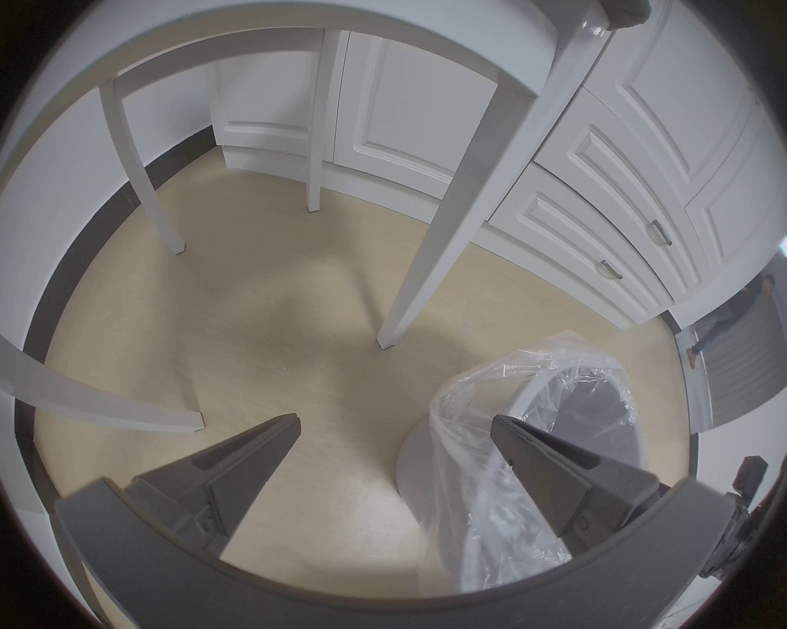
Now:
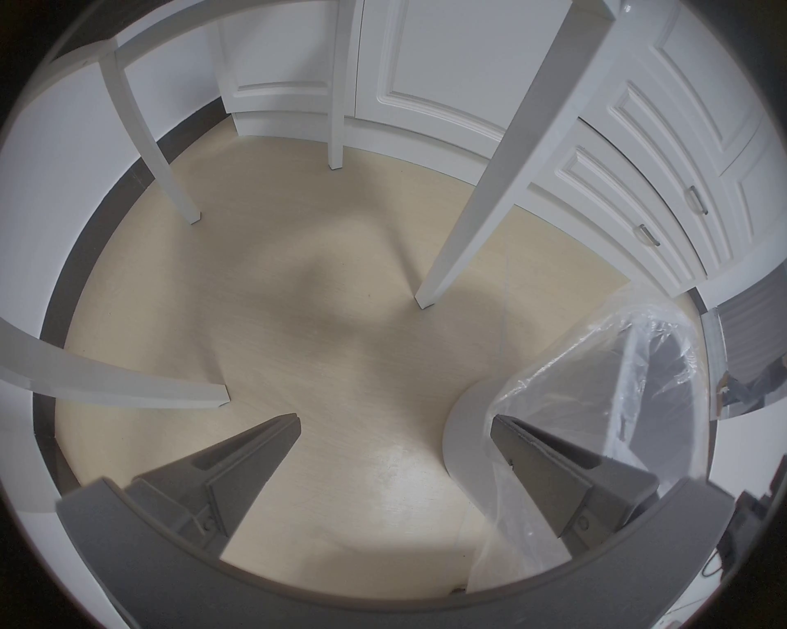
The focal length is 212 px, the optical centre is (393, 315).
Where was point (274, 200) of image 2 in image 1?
[254, 238]
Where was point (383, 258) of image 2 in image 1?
[350, 300]
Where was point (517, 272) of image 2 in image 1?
[477, 312]
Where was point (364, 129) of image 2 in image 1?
[341, 174]
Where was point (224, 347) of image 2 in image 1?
[200, 377]
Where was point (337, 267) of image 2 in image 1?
[307, 308]
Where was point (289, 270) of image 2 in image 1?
[263, 309]
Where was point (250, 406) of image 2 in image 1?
[222, 433]
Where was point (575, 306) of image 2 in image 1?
[535, 341]
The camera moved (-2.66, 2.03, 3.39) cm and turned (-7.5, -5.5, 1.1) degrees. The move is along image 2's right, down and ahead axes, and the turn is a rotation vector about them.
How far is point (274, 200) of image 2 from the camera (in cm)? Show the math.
In image 1: (254, 238)
Lens distortion: too large to triangulate
Depth by eye ≈ 35.9 cm
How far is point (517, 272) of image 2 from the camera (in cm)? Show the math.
In image 1: (477, 312)
Lens distortion: too large to triangulate
Depth by eye ≈ 38.7 cm
